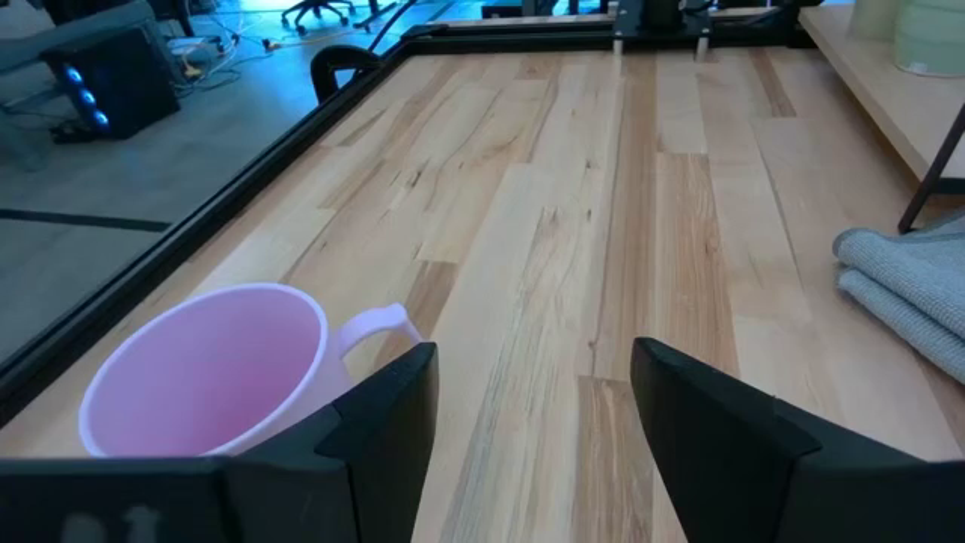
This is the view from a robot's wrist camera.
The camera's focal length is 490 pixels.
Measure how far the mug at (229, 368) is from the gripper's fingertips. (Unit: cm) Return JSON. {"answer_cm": 16.7}
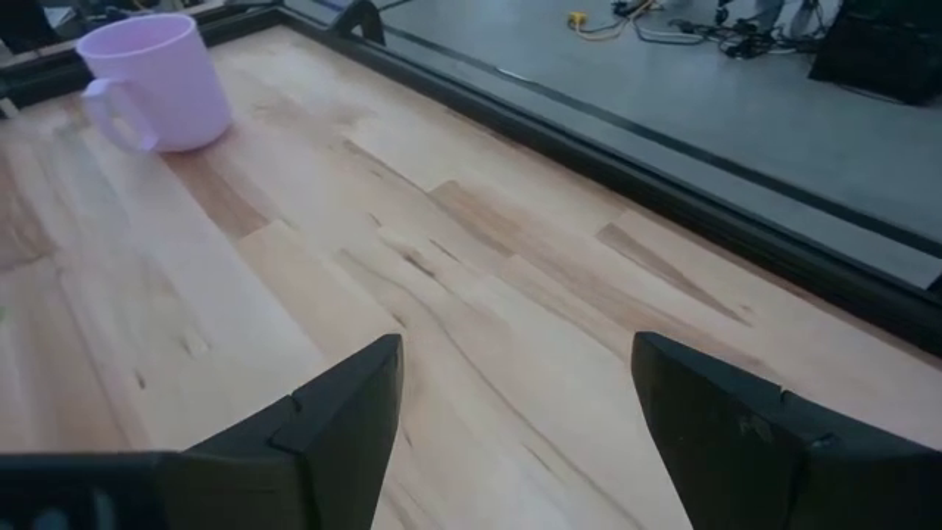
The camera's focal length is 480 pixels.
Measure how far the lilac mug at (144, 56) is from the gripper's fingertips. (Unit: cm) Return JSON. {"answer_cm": 39.1}
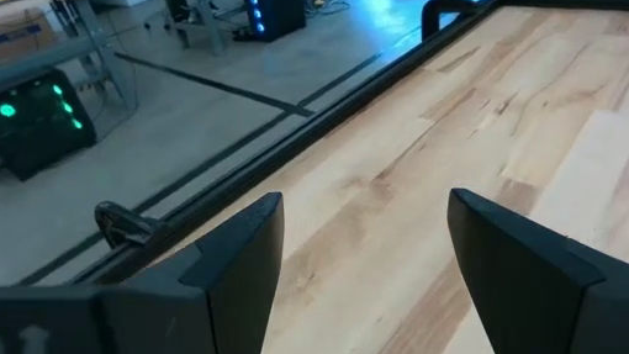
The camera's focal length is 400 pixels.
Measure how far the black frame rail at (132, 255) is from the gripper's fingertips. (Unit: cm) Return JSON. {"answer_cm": 28.4}
